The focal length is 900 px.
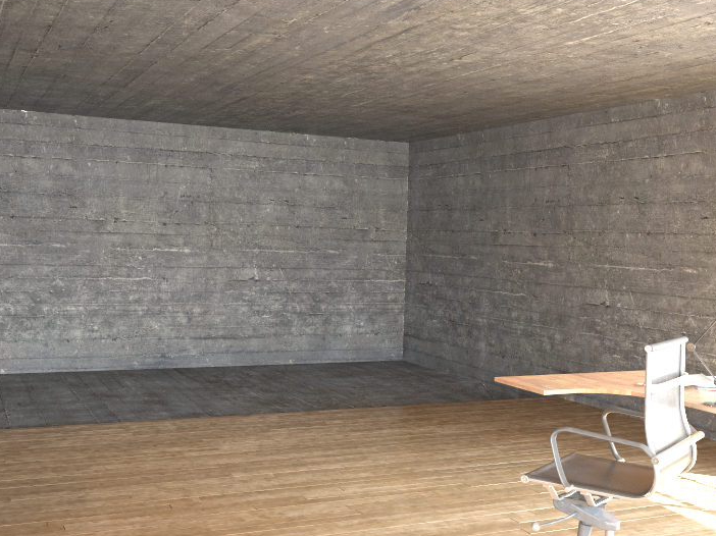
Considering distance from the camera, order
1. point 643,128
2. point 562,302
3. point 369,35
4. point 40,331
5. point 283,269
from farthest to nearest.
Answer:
point 283,269 → point 40,331 → point 562,302 → point 643,128 → point 369,35

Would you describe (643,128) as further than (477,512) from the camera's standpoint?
Yes

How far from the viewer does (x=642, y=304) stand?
23.3ft

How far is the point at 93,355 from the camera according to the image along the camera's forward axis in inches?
366

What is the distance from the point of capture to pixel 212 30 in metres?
5.06

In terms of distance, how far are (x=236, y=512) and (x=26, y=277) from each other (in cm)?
535

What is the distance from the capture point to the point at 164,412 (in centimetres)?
729

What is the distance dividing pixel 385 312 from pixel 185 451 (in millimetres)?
5220

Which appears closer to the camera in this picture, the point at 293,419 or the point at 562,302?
the point at 293,419

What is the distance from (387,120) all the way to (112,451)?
4.42m

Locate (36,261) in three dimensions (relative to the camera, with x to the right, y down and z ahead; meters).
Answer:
(-3.20, -0.07, 9.02)

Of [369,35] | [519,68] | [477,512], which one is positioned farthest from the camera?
[519,68]

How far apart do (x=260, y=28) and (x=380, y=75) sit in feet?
5.03

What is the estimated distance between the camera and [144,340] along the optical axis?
9.51 metres

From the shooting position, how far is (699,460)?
584cm

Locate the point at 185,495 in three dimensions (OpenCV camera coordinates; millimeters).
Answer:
(-891, 1171, 4746)

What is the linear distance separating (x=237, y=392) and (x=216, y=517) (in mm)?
3880

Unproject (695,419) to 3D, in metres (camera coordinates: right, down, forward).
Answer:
(2.46, 1.10, 6.61)

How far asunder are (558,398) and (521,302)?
3.45 ft

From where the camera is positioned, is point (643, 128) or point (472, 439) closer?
point (472, 439)

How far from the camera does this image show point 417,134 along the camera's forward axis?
9.77m

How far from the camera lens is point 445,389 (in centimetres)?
877

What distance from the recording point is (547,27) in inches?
186
